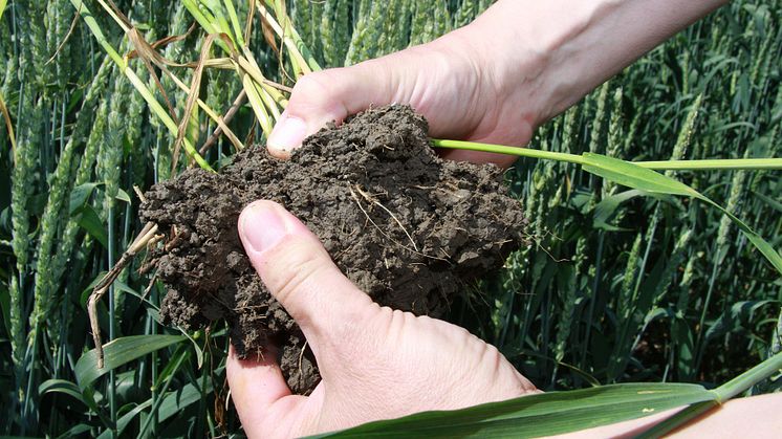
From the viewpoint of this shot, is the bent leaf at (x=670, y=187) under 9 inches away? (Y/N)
N
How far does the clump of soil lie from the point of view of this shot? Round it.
20 inches
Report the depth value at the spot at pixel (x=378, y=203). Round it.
20 inches
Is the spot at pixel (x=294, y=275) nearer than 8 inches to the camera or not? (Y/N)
N
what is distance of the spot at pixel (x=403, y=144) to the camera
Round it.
20 inches
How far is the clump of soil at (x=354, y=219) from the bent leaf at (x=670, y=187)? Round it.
5 inches
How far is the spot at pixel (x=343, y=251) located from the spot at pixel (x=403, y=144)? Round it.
2 inches
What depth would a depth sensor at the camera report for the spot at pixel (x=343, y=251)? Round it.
19 inches
